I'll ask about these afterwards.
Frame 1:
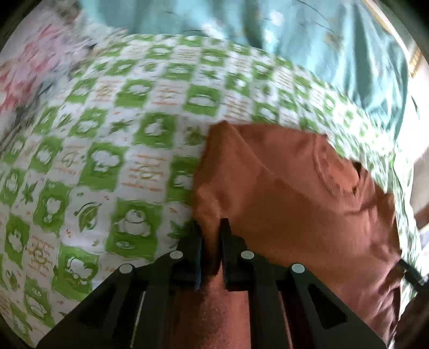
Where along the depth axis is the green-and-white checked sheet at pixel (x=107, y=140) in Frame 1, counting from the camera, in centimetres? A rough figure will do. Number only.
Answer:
11
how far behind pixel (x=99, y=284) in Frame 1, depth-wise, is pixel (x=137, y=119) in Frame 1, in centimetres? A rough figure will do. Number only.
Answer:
6
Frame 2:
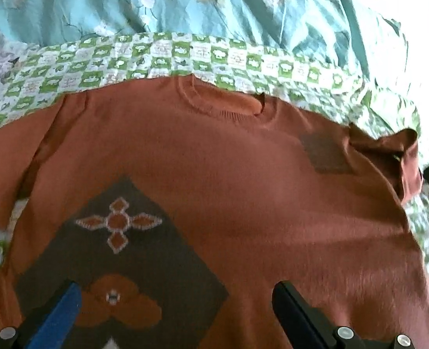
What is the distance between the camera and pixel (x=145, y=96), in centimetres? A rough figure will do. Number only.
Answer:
34
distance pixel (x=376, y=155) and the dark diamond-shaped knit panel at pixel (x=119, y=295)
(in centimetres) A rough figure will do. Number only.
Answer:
44
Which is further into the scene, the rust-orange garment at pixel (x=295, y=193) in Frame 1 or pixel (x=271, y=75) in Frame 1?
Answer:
pixel (x=271, y=75) in Frame 1
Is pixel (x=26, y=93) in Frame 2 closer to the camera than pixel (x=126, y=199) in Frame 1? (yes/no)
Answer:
No.
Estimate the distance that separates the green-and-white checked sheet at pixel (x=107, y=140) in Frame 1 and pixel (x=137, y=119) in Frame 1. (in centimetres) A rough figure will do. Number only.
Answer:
3
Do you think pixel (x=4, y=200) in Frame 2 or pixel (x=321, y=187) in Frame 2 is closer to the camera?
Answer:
pixel (x=4, y=200) in Frame 2
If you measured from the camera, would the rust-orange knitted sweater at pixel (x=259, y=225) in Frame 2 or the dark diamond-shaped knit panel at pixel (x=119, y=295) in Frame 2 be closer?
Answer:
dark diamond-shaped knit panel
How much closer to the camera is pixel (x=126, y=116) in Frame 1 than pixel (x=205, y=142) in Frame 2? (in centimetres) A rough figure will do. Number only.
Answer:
17
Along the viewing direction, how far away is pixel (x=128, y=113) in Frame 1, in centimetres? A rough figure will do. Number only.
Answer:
13
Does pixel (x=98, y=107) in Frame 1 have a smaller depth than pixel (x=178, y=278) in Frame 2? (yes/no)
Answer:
Yes.
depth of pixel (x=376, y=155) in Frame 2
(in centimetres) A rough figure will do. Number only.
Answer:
37
